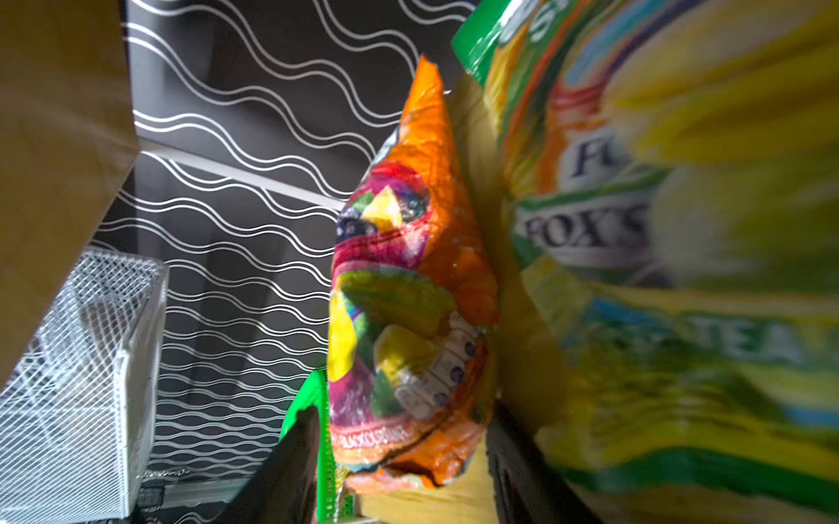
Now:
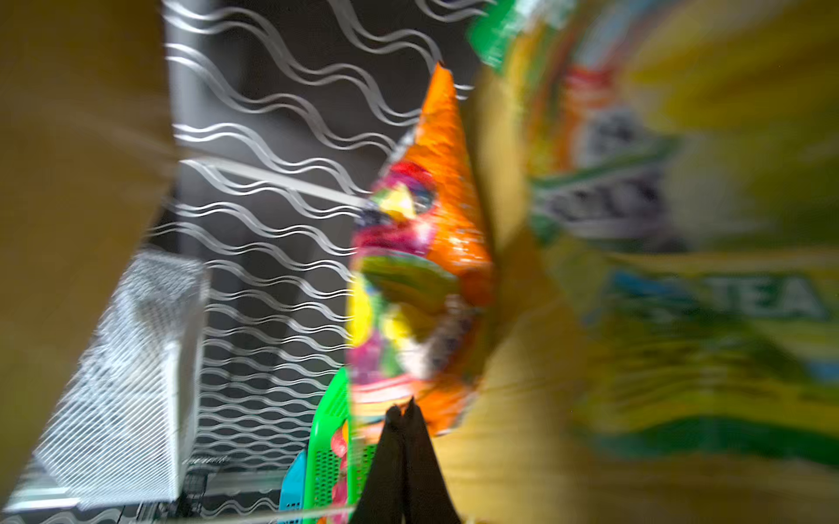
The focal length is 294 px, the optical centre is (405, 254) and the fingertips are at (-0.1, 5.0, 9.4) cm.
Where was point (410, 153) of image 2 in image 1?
[394, 154]
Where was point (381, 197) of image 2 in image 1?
[362, 202]
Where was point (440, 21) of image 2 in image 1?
[419, 23]
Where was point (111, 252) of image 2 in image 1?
[56, 248]
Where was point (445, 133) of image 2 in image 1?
[433, 131]
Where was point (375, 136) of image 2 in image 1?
[352, 136]
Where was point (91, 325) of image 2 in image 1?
[29, 332]
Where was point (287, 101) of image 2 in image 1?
[258, 94]
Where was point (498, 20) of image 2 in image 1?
[485, 31]
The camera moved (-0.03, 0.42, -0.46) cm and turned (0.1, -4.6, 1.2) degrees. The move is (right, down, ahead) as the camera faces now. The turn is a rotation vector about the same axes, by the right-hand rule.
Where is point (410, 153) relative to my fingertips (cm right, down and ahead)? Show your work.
Match in image 1: (394, 154)
Lens distortion: small
Corrected for the turn = (394, 154) rotated by (-0.1, 4.6, -1.2) degrees = (416, 155)
Shift in x = 416 - 410 = 6 px, too small to triangulate
Depth ≈ 12.1 cm
Right of the camera ≈ 0.2 cm
Down from the camera ≈ -3.9 cm
From the fingertips = (right, down, depth) - fingertips = (0.2, -3.9, 12.1) - (-0.1, 5.0, 9.4) = (0.3, -8.9, 2.7) cm
Between the fingers? no
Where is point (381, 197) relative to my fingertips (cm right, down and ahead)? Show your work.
Match in image 1: (362, 202)
Lens distortion: small
Corrected for the turn = (362, 202) rotated by (-0.1, 4.6, -1.2) degrees = (385, 204)
Shift in y = 204 - 197 = 7 px, too small to triangulate
Depth ≈ 12.5 cm
Right of the camera = (x - centre x) × depth / focal length = (381 - 405) × 12.5 / 294 = -1.0 cm
Down from the camera = (y - centre y) × depth / focal length = (197 - 254) × 12.5 / 294 = -2.4 cm
From the fingertips = (right, down, depth) - fingertips = (-1.0, -2.4, 12.5) - (-0.1, 5.0, 9.4) = (-0.9, -7.4, 3.1) cm
Between the fingers? no
